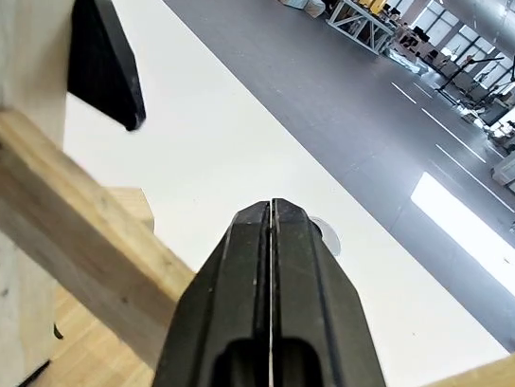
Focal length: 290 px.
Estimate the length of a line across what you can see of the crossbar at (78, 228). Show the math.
Real size ≈ 3.2 cm
Opposite edges: (44, 268), (111, 192)
Apparent size = sqrt((111 - 44)^2 + (268 - 192)^2) = 101 px
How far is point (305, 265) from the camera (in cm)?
6.6
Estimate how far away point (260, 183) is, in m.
0.379
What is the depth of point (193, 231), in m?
0.275
